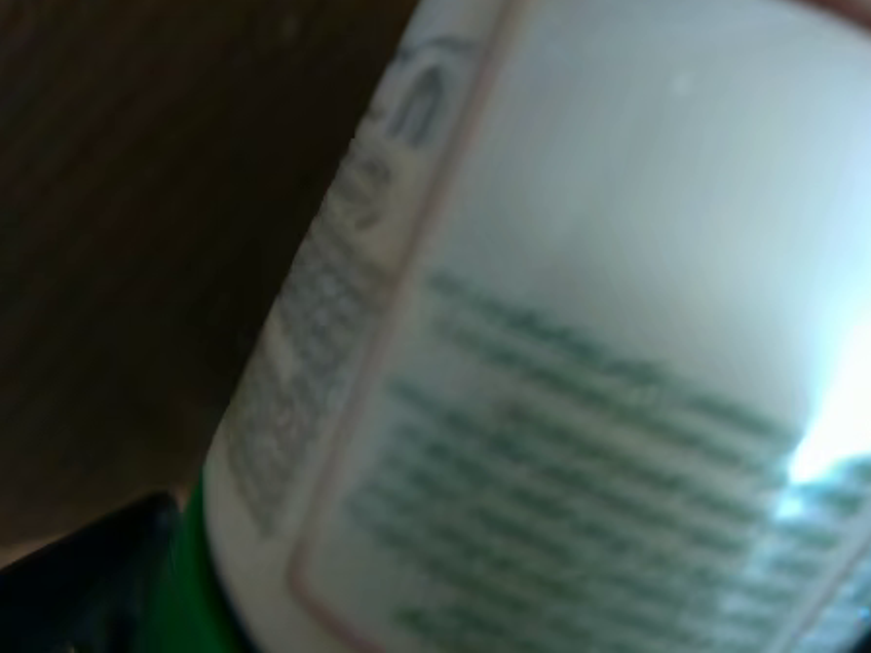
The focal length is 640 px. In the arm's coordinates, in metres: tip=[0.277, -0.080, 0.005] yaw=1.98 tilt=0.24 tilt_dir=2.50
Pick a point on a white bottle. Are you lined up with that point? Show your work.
White bottle: pixel (638, 285)
Going straight down, the gripper lands at: (455, 456)
Gap right in the picture: about 0.008 m
Gap up in the picture: about 0.048 m
Picture right, in the arm's axes = (cos(yaw), sin(yaw)) = (cos(1.98), sin(1.98)) = (-0.398, 0.917)
Picture up, in the arm's axes = (-sin(yaw), cos(yaw)) = (-0.917, -0.398)
Move = gap right * picture right + gap up * picture up = 0.008 * (-0.398, 0.917) + 0.048 * (-0.917, -0.398) = (-0.047, -0.012) m
Goal = tip + move = (0.277, -0.080) + (-0.047, -0.012) = (0.230, -0.092) m
Length of the move = sqrt((-0.047)^2 + (-0.012)^2) = 0.049 m
Lined up (within 0.02 m)? 0.049 >= 0.02, so no
